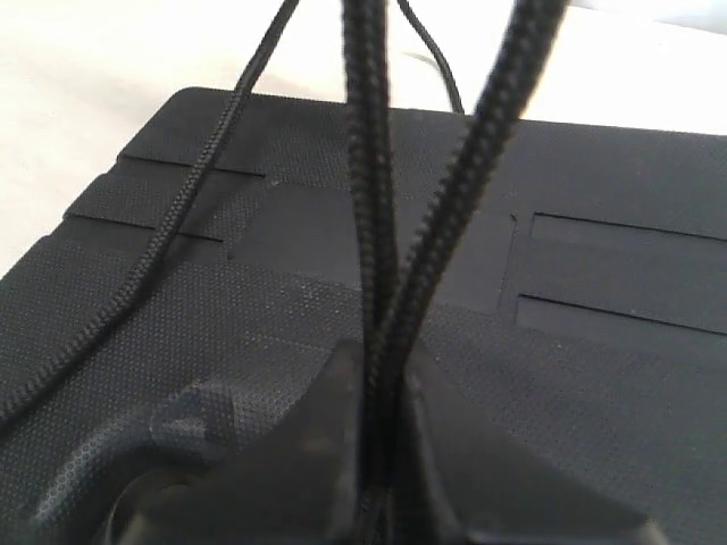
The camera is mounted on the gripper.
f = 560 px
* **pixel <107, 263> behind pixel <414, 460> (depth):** 0.128 metres
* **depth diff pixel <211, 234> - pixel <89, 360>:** 0.032 metres
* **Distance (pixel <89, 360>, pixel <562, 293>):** 0.149 metres
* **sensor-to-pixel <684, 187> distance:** 0.201 metres
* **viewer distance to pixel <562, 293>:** 0.176 metres
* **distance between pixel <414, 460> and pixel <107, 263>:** 0.163 metres
